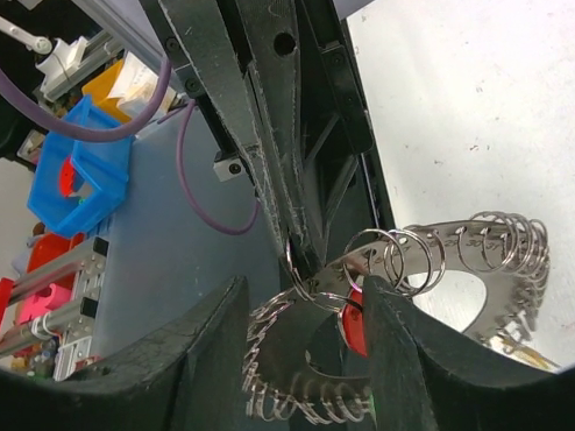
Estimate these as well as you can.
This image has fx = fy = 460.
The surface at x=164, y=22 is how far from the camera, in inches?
7.2

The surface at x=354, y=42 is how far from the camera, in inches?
28.2

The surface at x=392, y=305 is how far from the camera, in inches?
4.2

